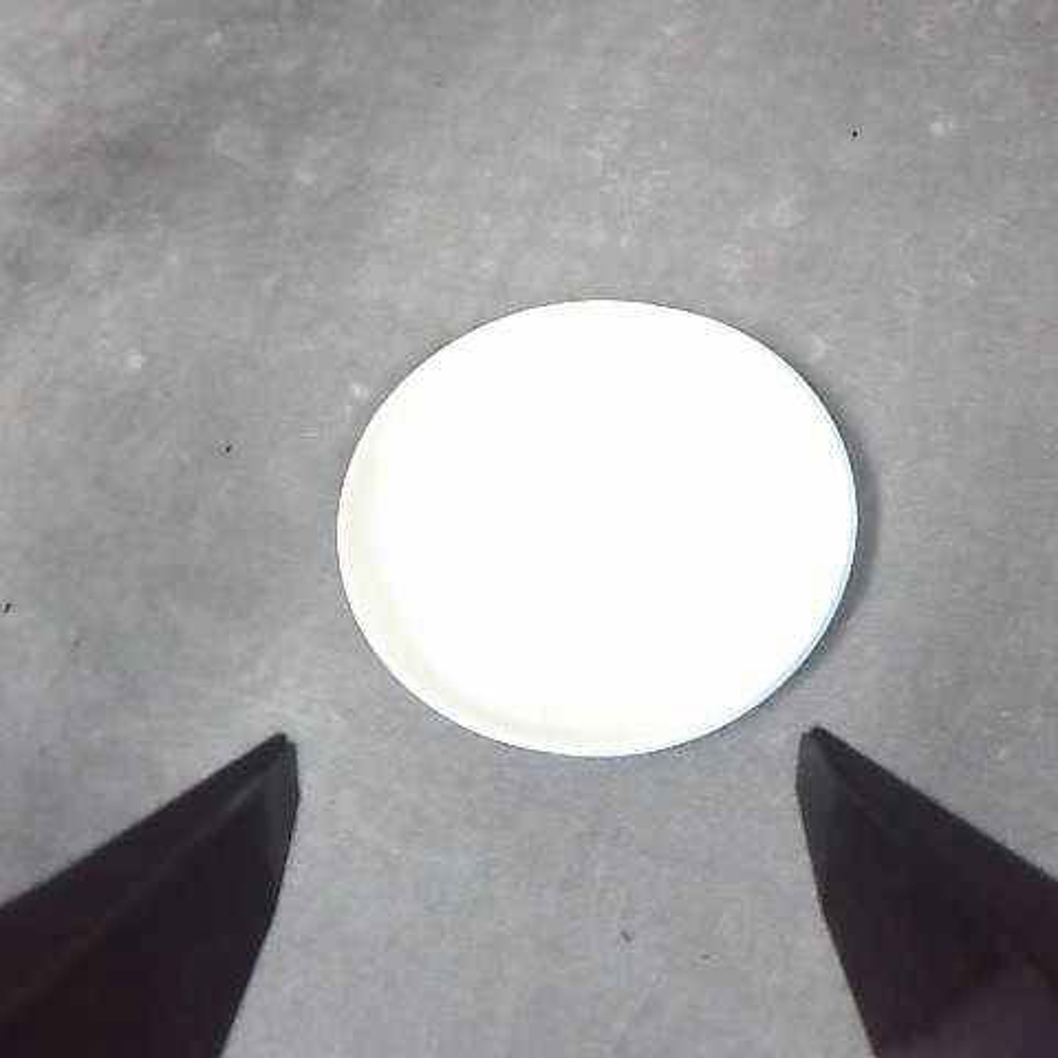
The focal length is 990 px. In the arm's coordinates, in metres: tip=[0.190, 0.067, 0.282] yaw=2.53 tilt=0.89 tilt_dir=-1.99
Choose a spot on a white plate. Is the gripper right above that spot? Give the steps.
White plate: at (596, 527)
Where the gripper would land: (712, 965)
Error right in the image ≈ -0.036 m
Error up in the image ≈ 0.169 m
Image right, in the arm's axes = (cos(yaw), sin(yaw)) = (cos(2.53), sin(2.53)) = (-0.819, 0.574)
Image up, in the arm's axes = (-sin(yaw), cos(yaw)) = (-0.574, -0.819)
Move = error right × image right + error up × image up = -0.036 × (-0.819, 0.574) + 0.169 × (-0.574, -0.819) = (-0.068, -0.159) m
New position = tip + move = (0.190, 0.067) + (-0.068, -0.159) = (0.122, -0.092) m
Length of the move = √((-0.068)² + (-0.159)²) = 0.173 m
Lined up (within 0.02 m)? 0.173 ≥ 0.02, so no
